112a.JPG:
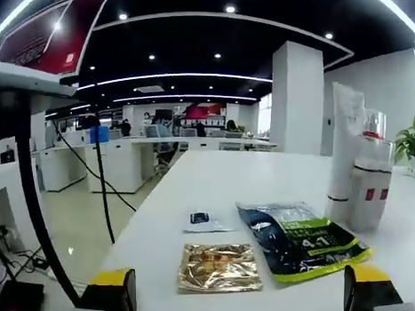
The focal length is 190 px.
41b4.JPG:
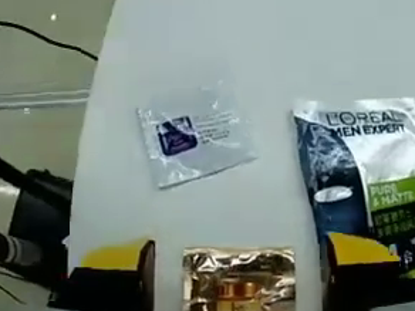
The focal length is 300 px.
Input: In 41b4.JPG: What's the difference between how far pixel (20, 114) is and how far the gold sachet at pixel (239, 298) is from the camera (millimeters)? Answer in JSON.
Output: {"estimate_mm": 864}
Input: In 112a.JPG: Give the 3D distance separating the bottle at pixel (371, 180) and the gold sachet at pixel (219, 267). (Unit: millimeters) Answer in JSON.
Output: {"estimate_mm": 196}
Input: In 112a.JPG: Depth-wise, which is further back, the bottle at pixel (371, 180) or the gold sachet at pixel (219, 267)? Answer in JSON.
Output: {"estimate": "bottle"}
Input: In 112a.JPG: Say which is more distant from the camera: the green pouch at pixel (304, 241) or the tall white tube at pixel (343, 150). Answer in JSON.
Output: {"estimate": "tall white tube"}
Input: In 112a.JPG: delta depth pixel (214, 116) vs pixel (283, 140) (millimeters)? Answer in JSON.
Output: {"estimate_mm": 2616}
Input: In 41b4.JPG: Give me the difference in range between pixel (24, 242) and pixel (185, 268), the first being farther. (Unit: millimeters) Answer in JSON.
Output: {"estimate_mm": 546}
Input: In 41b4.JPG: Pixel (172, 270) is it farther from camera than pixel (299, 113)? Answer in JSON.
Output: {"estimate": false}
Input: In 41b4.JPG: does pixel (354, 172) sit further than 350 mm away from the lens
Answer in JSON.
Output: {"estimate": false}
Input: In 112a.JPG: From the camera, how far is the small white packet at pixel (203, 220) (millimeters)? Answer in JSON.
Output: {"estimate_mm": 213}
